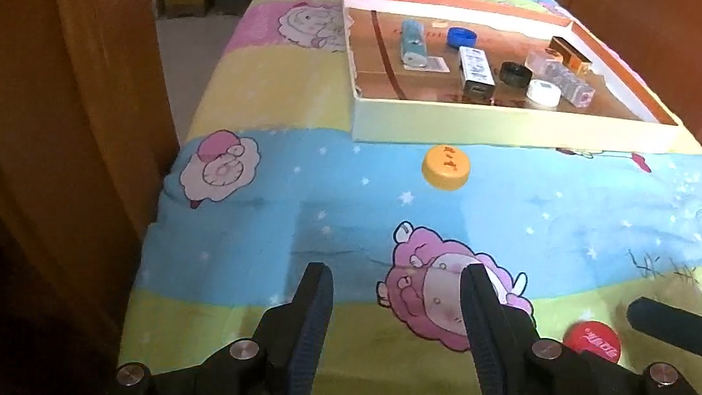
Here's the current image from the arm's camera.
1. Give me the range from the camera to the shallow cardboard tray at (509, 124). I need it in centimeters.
26.5cm
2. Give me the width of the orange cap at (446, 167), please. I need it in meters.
0.029m
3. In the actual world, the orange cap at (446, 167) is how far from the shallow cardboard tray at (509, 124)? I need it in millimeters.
63mm
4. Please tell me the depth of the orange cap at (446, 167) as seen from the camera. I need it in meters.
0.238m
